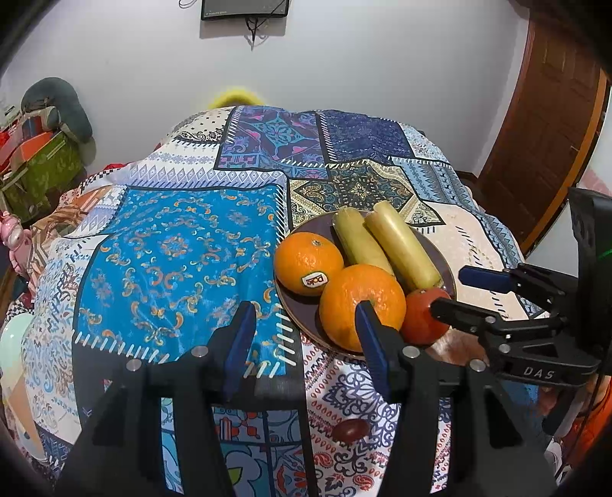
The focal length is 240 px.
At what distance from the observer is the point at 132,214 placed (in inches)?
10.02

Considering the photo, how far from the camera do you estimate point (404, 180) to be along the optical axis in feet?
1.317

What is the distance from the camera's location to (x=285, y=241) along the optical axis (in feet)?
0.670

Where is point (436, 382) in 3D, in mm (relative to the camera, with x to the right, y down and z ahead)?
(41, 44, 58)

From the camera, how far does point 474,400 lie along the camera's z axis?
0.047 meters

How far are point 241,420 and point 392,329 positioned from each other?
138 mm

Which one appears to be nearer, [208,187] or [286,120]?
[208,187]

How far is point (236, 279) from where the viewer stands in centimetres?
22.1

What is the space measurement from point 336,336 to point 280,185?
0.243 meters

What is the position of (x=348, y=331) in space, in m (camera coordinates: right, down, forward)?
(0.028, 0.057, 0.150)

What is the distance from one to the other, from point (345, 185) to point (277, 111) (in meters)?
0.271

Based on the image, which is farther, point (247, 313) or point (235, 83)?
point (235, 83)

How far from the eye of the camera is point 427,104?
1.213 metres

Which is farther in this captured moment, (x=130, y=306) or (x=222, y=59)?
(x=222, y=59)

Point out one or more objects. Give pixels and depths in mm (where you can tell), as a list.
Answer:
- wooden door (543, 126)
- dark plate (302, 310): 200 mm
- red tomato (421, 319): 160 mm
- small dark red fruit (350, 430): 131 mm

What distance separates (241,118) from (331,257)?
38.5 cm

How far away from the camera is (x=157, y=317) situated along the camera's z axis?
17.1cm

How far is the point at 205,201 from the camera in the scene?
302 mm
